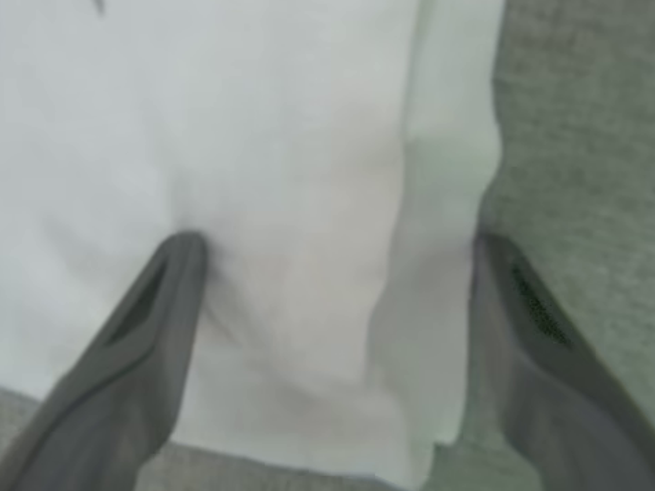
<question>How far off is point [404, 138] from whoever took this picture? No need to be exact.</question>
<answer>Maybe 10 cm.</answer>
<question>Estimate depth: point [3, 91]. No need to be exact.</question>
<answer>The camera is 11 cm from point [3, 91].</answer>
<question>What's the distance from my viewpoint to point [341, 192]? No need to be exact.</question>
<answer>About 10 cm.</answer>
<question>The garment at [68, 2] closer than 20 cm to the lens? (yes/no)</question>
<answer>yes</answer>
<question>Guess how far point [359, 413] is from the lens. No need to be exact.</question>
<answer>Point [359, 413] sits about 12 cm away.</answer>
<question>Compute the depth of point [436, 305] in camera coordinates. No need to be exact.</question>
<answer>The depth is 12 cm.</answer>
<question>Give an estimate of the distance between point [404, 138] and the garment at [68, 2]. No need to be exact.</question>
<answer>Best guess: 6 cm.</answer>
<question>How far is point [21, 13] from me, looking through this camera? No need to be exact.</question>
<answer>I'd estimate 11 cm.</answer>
